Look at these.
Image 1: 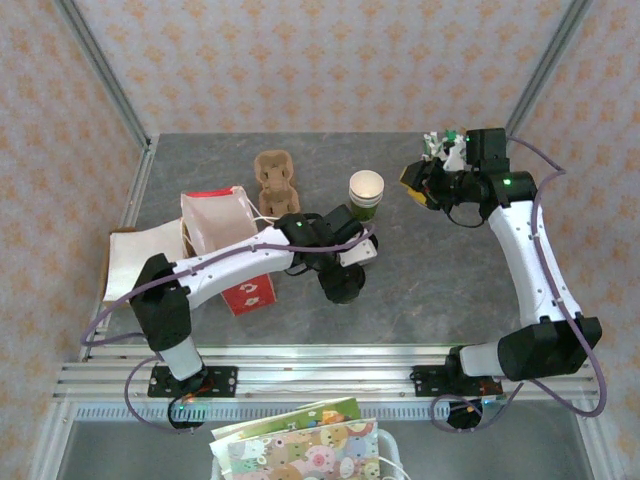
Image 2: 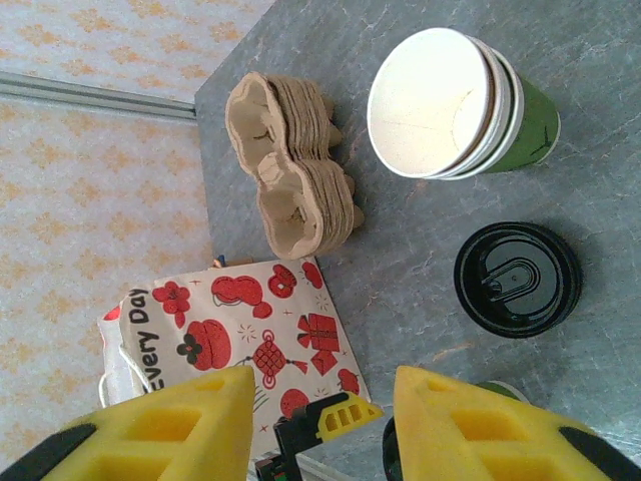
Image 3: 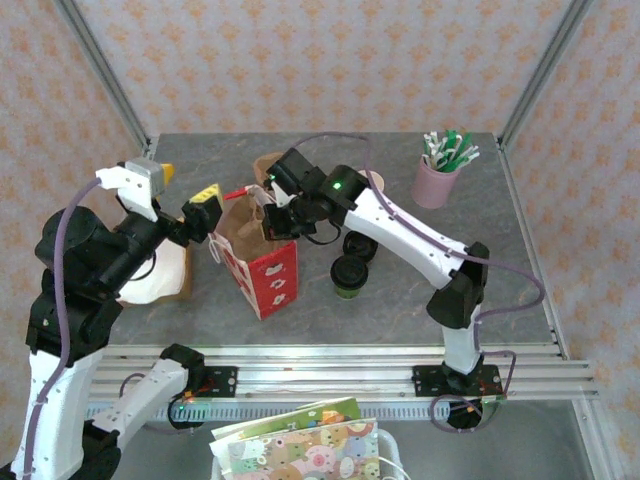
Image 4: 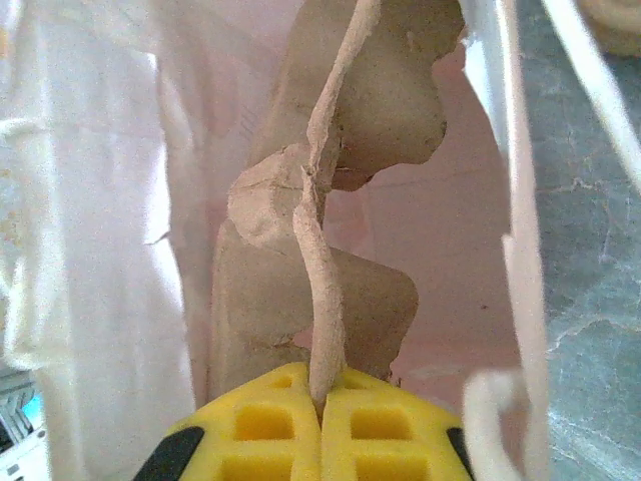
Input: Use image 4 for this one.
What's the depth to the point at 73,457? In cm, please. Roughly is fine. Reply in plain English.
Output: The picture puts the point at 73,457 at a depth of 12 centimetres.
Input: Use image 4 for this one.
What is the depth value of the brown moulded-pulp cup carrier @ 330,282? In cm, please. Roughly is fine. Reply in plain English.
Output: The brown moulded-pulp cup carrier @ 330,282 is at a depth of 8 centimetres.
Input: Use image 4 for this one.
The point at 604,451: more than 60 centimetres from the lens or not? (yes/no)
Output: No.
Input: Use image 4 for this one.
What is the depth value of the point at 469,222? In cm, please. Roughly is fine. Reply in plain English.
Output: The camera sees the point at 469,222 at a depth of 31 centimetres.
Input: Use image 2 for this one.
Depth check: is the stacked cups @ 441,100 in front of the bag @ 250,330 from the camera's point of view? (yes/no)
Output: Yes.
